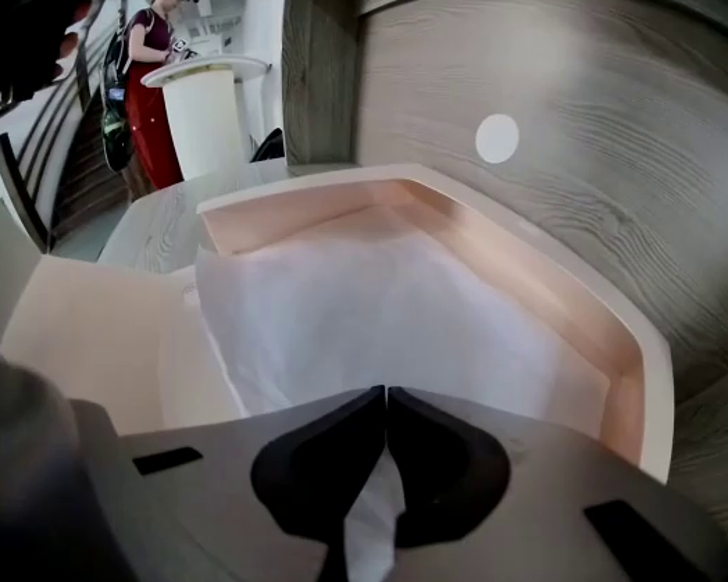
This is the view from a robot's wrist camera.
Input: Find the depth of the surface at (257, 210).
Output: roughly 6.0 in
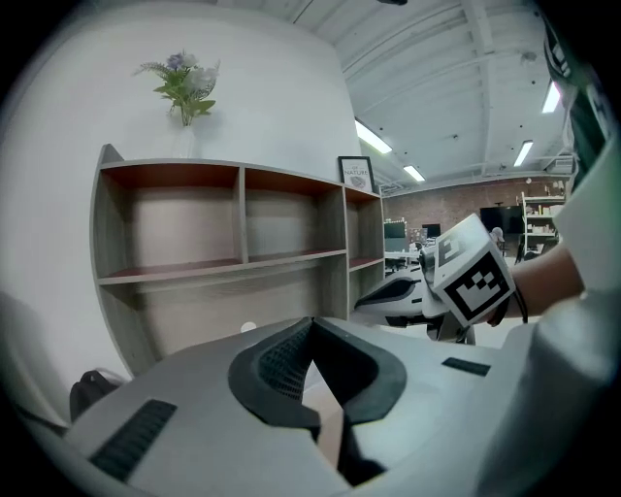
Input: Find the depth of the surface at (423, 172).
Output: roughly 146.1 in
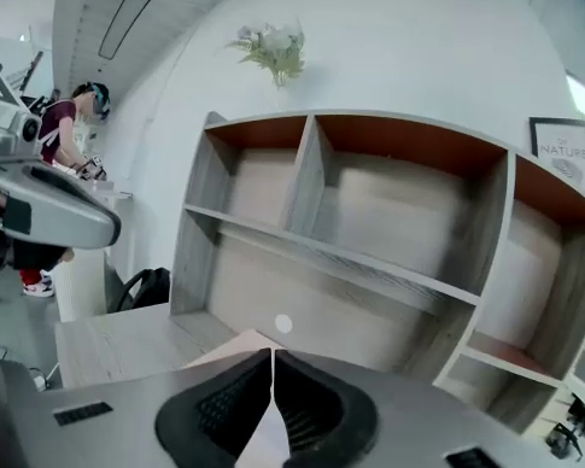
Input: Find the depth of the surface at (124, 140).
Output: roughly 54.4 in
